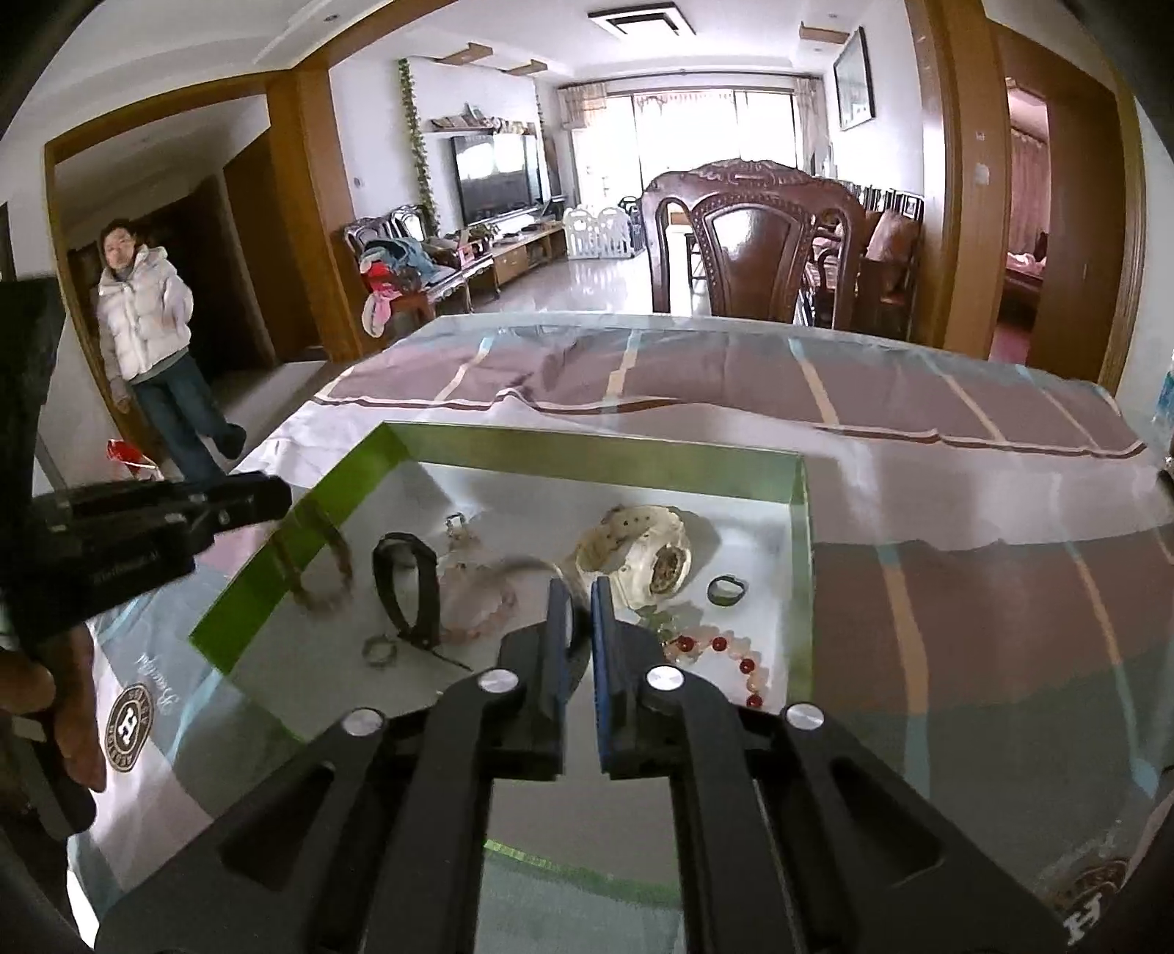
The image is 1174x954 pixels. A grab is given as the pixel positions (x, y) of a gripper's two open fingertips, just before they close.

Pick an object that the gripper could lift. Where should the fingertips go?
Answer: [[367, 611], [461, 578]]

